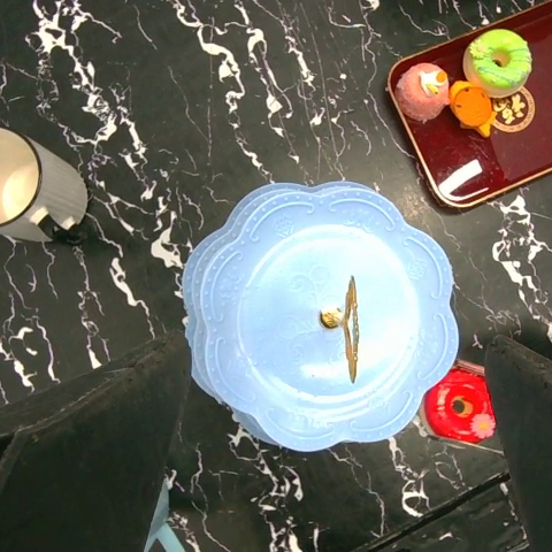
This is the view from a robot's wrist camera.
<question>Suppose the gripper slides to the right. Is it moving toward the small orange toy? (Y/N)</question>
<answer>Y</answer>
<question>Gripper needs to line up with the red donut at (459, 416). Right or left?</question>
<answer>right</answer>
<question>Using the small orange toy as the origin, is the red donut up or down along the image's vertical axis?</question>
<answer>down</answer>
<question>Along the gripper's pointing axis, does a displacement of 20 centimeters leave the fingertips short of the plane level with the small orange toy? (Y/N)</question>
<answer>Y</answer>
